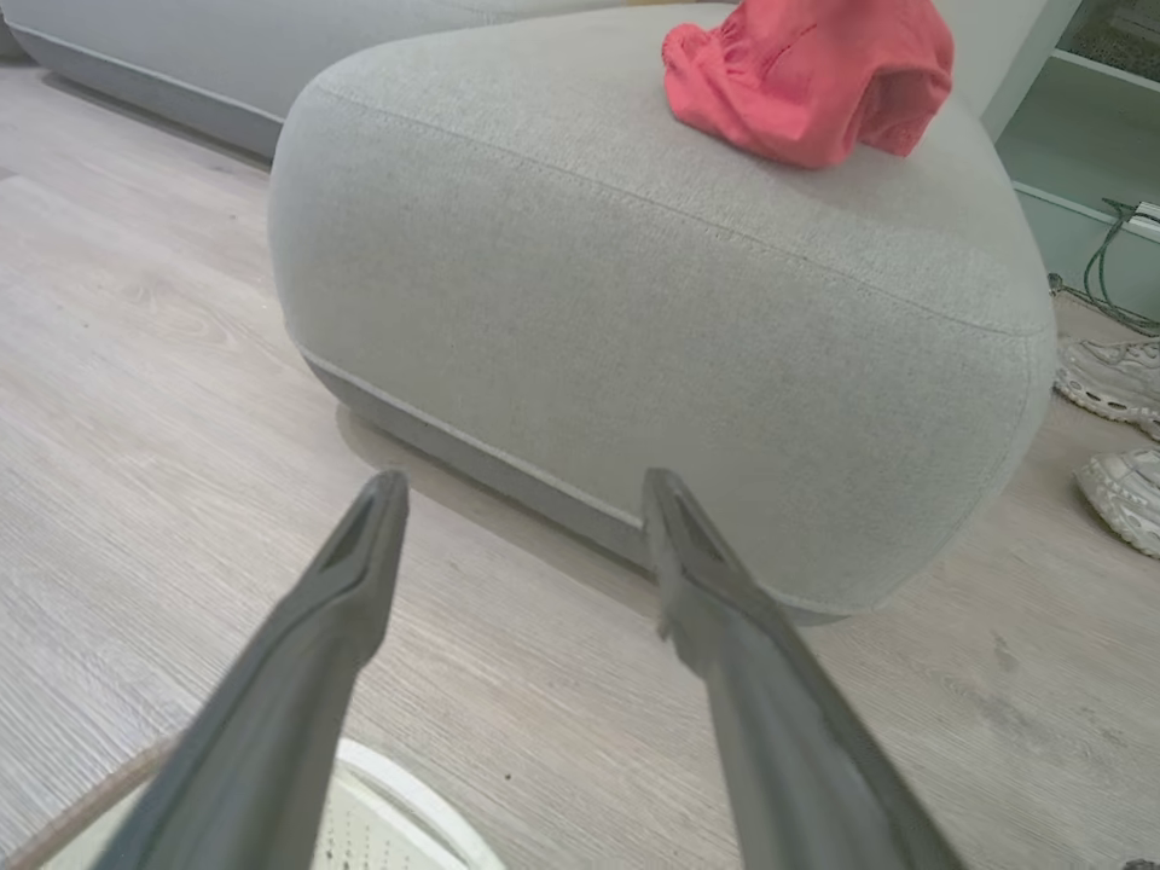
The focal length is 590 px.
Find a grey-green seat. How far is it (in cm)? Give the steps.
Position in the image: (619, 303)
Endpoints: (282, 127), (1038, 427)
Apparent size = sqrt((1038 - 282)**2 + (427 - 127)**2) = 813 px
Actual size ~ 56.6 cm
Depth = focal length * actual size / apparent size = 590 * 56.6 / 813 = 41.1 cm
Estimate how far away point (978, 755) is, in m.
0.50
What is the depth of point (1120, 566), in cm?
71.3
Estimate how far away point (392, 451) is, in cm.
64.6
